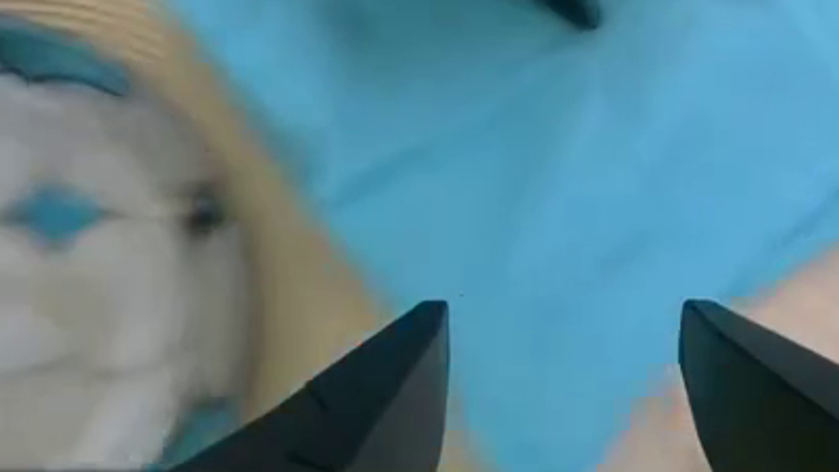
Question: hand lined up w/ the cloth at pixel x=560, y=176 to within 0.01m?
Answer: no

Question: Measured only along the gripper's pointing direction, how far away from the fingertips is the cloth at pixel x=560, y=176?
Answer: About 0.145m, forward only.

